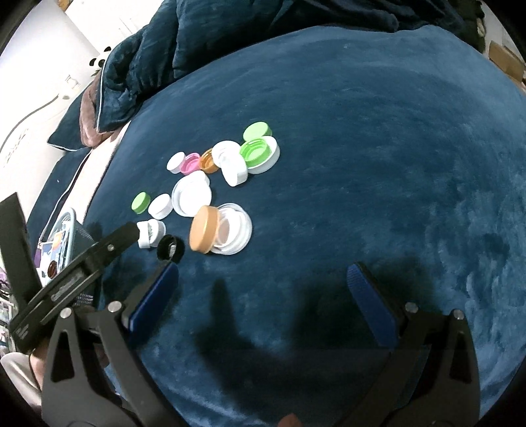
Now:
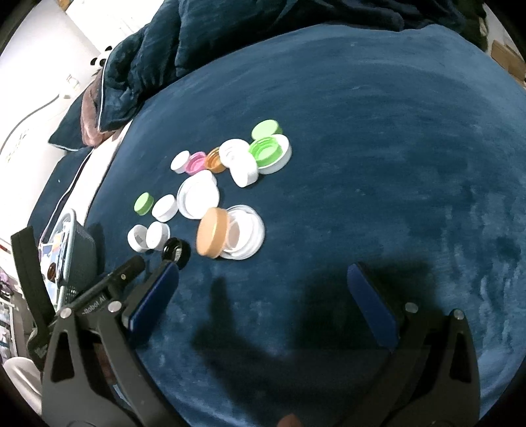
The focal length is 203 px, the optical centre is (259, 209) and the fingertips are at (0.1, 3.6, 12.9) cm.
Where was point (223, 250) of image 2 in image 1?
[213, 245]
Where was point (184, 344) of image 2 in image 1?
[178, 335]
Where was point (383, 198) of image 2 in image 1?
[370, 195]
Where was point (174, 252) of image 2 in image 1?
[169, 248]
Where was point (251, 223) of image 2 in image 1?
[239, 221]
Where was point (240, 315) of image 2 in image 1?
[230, 307]
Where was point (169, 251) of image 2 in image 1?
[165, 248]
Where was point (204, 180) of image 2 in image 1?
[198, 180]
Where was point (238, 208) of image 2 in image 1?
[228, 206]
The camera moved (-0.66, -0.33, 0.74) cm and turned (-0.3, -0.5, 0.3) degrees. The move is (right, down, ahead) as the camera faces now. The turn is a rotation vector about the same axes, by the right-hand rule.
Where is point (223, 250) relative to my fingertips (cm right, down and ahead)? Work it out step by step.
Match in image 1: (213, 245)
Lens distortion: small
With the camera's turn undone = (213, 245) rotated by (0.3, 0.5, -0.3) degrees = (215, 244)
Shift in x = 215 - 223 = -8 px, too small to triangulate
Estimated depth ≈ 14.2 cm
Right of the camera = (x - centre x) * depth / focal length = (223 - 259) * 14.2 / 203 = -2.5 cm
Down from the camera = (y - centre y) * depth / focal length = (250 - 209) * 14.2 / 203 = 2.9 cm
Offset = (right, down, depth) - fingertips = (-2.5, 2.9, 14.2) - (0.1, 3.6, 12.9) = (-2.6, -0.7, 1.3) cm
Would the fingertips close on that exact spot? maybe
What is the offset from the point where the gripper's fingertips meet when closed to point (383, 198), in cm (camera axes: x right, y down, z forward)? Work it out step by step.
Match in image 1: (370, 195)
Lens distortion: too large to triangulate
Estimated depth ≈ 12.0 cm
Right of the camera ≈ 8.5 cm
Down from the camera ≈ -0.8 cm
Offset = (right, down, depth) - fingertips = (8.5, -0.8, 12.0) - (0.1, 3.6, 12.9) = (8.4, -4.4, -0.9) cm
Would the fingertips close on that exact spot? no
